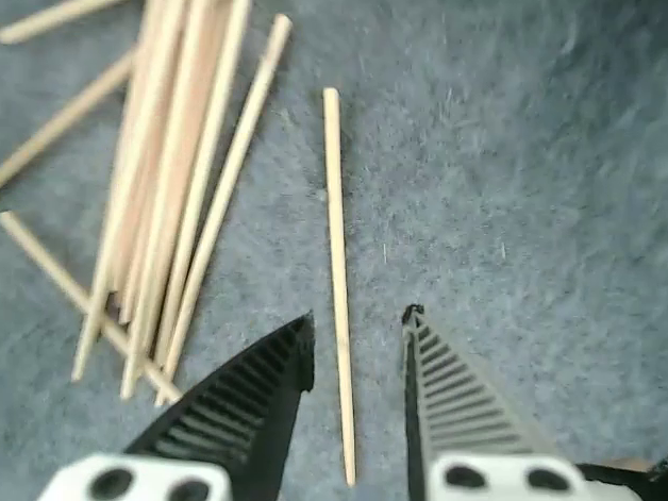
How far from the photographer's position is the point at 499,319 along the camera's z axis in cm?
21.5

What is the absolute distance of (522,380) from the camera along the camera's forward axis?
224 mm

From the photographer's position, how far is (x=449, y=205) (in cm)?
19.9

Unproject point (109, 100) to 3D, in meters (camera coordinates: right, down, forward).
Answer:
(-0.090, -0.060, 0.191)

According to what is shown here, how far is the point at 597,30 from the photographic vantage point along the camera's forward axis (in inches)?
6.84

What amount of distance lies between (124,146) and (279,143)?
0.063 m

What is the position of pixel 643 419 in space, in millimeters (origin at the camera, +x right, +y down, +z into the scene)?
(146, 80, 231)

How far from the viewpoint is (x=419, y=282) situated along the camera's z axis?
0.695ft

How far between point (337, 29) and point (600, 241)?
135 mm

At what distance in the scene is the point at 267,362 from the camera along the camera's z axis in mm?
111

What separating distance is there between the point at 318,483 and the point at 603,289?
17.0cm

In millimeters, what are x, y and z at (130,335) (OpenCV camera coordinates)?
(-96, 40, 228)

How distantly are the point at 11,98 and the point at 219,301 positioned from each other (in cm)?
11.9

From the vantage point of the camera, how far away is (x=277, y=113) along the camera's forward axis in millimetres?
190

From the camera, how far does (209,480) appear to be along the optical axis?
0.238ft

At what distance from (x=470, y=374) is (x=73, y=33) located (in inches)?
7.32

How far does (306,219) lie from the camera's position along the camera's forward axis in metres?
0.205

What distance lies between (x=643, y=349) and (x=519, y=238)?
0.080m
